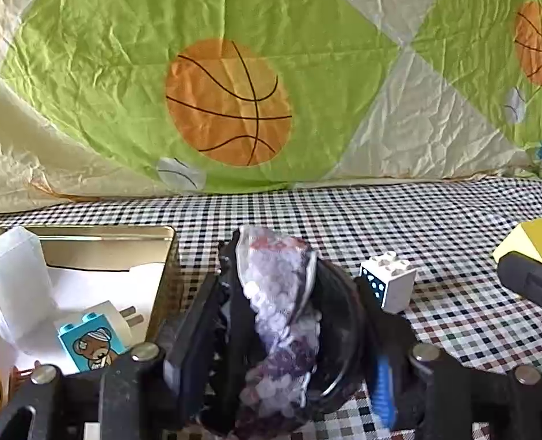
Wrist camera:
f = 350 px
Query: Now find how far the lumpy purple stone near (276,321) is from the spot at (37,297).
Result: Close to 21.0 cm.
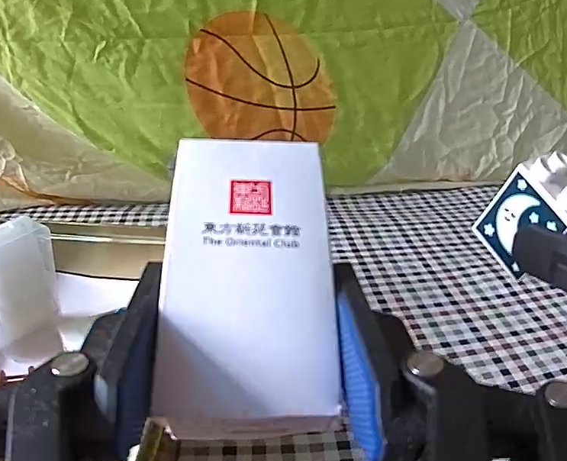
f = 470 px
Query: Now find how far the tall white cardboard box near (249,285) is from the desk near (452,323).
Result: Close to 24.8 cm.
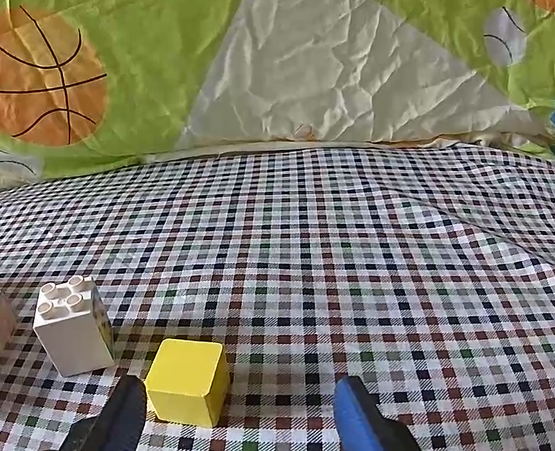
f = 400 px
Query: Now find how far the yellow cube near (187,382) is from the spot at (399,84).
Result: Close to 34.0 cm.
